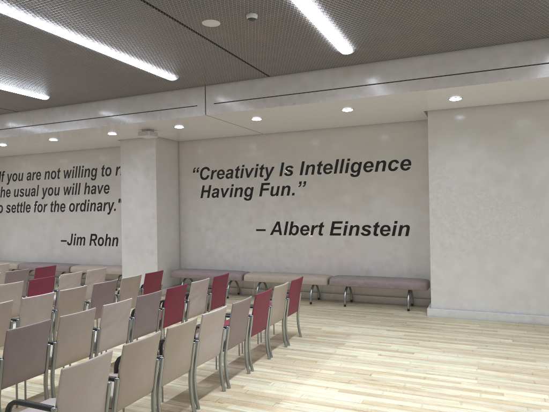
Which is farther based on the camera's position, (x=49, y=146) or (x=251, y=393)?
(x=49, y=146)

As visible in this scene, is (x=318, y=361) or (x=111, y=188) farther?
(x=111, y=188)

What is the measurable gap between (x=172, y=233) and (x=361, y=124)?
4929mm

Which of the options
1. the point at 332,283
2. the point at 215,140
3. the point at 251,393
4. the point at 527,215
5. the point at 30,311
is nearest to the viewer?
the point at 251,393

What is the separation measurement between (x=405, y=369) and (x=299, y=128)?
553 cm

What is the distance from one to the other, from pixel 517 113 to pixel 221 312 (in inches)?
230

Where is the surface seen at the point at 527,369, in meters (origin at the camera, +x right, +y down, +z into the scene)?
(2.86, 1.85, 5.39)

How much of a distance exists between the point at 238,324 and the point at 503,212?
16.3ft

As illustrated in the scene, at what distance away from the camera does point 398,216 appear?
919 cm

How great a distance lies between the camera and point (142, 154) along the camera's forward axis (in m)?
10.6

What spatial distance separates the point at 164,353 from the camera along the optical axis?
399cm

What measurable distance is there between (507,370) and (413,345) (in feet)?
4.19

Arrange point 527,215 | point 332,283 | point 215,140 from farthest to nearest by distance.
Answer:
point 215,140 → point 332,283 → point 527,215

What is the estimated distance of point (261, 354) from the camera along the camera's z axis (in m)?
6.10

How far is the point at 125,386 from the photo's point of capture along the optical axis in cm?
356

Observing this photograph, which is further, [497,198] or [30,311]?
[497,198]

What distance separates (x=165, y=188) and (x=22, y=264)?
5.01 meters

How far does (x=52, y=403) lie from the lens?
11.2 ft

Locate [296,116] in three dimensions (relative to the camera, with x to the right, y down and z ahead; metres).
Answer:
(0.38, -1.59, 8.38)

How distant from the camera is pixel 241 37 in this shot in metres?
5.89

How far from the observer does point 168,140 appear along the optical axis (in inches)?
429

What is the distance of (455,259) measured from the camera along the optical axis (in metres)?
7.97

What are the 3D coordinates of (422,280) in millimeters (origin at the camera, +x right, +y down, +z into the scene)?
(2673, 1336, 8605)
